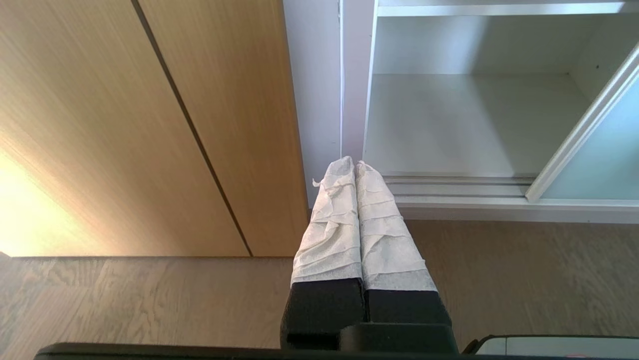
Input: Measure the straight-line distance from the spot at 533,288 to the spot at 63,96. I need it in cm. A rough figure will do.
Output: 106
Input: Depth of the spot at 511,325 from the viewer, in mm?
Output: 774
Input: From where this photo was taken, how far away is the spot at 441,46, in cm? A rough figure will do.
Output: 118
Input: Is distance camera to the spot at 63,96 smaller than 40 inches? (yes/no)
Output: Yes
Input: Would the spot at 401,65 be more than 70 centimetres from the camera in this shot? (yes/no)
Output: Yes
